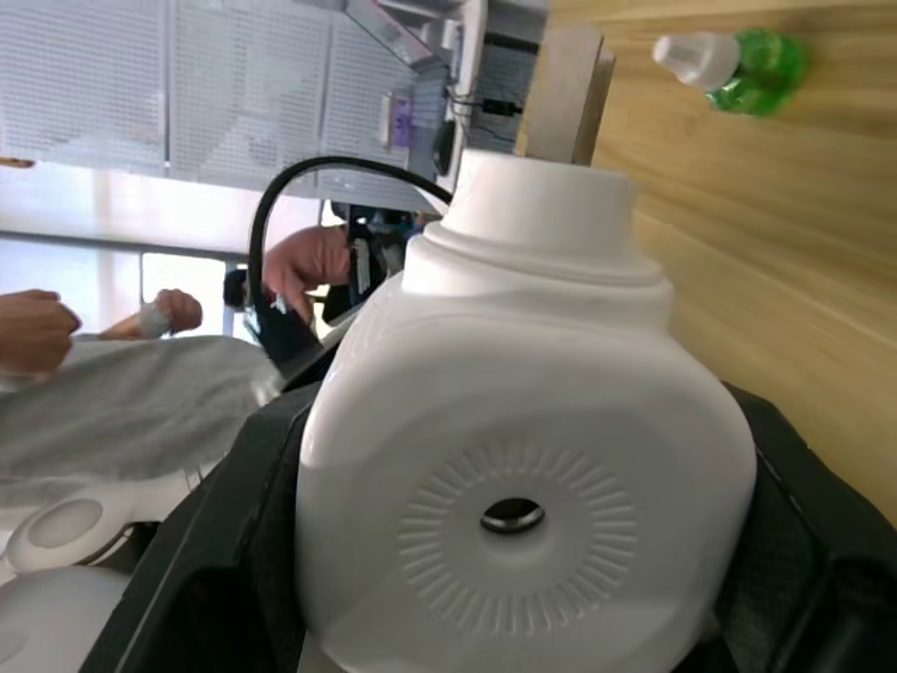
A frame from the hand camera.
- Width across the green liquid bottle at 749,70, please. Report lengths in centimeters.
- 4.0 cm
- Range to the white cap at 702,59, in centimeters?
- 29.2 cm
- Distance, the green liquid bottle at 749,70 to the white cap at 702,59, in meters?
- 0.026 m
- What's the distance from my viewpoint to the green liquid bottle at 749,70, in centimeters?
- 29.2 cm
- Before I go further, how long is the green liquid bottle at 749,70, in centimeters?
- 6.7 cm
